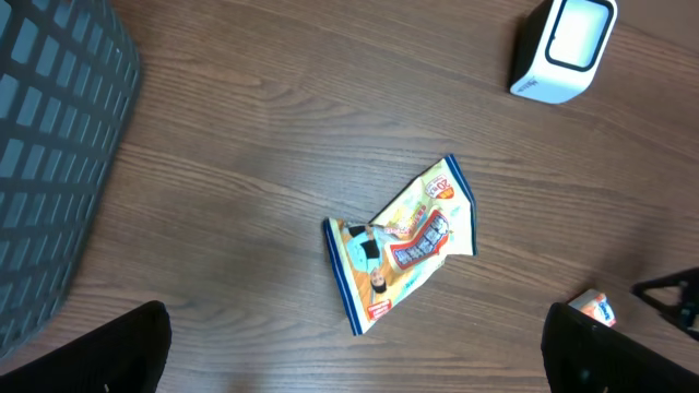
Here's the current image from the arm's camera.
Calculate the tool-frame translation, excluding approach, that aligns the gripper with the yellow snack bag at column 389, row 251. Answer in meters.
Right: 0.045 meters / down: 0.168 meters.
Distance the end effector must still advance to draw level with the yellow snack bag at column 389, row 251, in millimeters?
275 millimeters.
